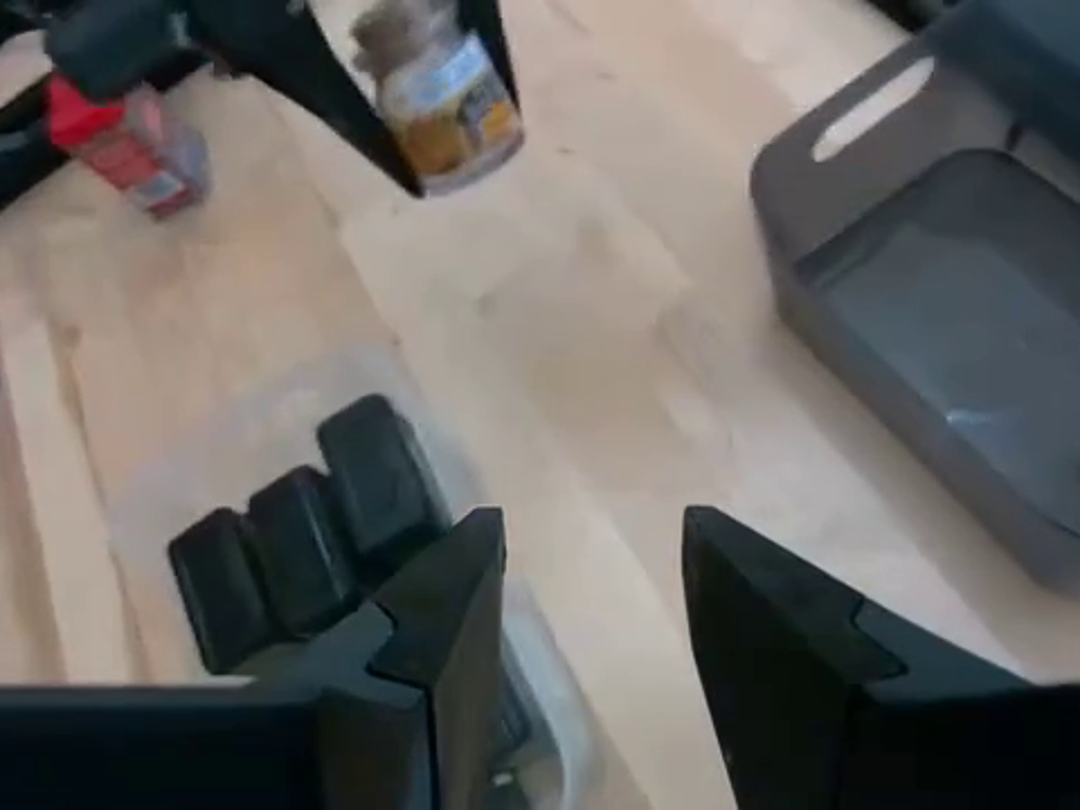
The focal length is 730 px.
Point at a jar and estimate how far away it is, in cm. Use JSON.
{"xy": [442, 97], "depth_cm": 22.9}
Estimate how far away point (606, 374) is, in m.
0.341
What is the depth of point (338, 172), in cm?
44.1
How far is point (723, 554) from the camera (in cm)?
8.5
